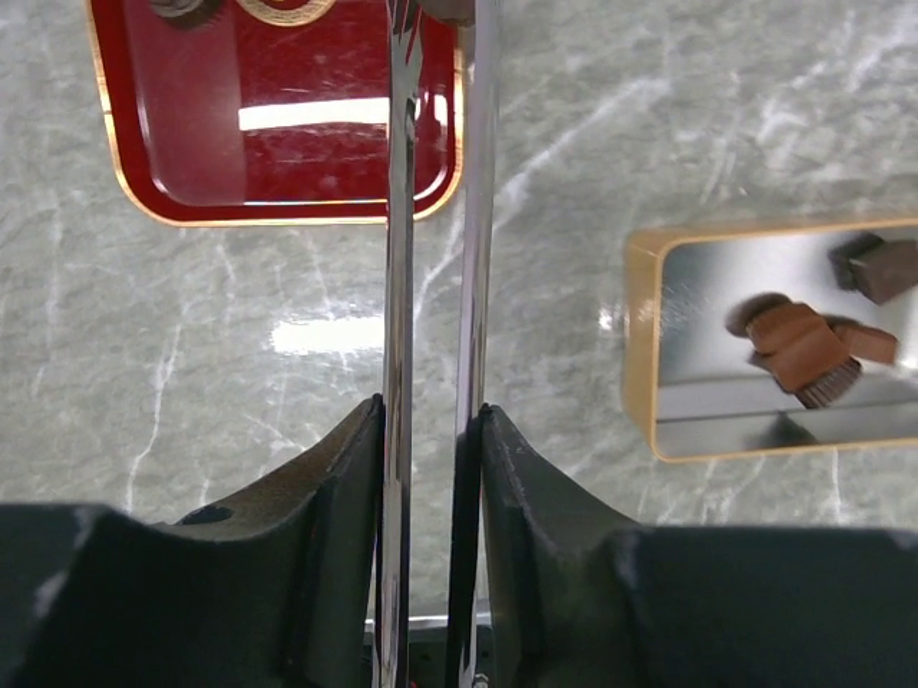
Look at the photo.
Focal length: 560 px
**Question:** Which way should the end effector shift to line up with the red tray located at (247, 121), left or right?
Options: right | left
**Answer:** left

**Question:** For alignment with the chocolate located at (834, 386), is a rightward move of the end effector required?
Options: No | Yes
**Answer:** Yes

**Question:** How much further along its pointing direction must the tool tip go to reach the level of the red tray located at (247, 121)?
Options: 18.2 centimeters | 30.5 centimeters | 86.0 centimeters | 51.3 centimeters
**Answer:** 18.2 centimeters

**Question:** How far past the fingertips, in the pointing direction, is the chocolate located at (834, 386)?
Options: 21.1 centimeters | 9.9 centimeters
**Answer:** 9.9 centimeters

